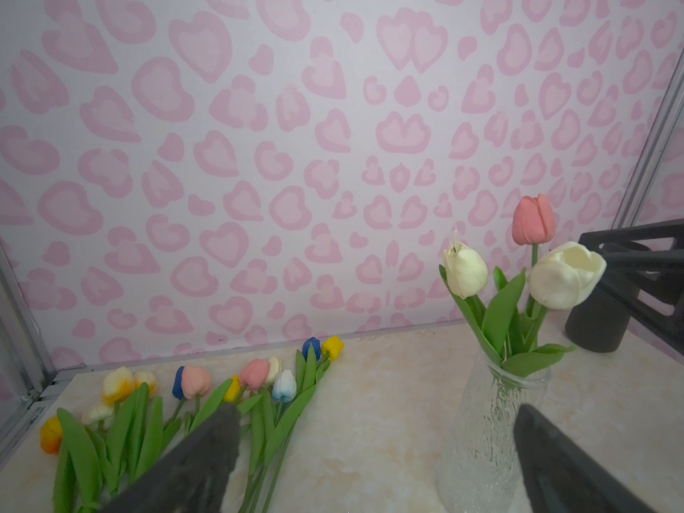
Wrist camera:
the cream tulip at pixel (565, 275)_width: 4 centimetres
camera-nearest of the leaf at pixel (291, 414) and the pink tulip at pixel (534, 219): the pink tulip
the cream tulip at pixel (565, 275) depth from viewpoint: 17 centimetres
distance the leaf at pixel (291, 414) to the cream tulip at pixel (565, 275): 37 centimetres
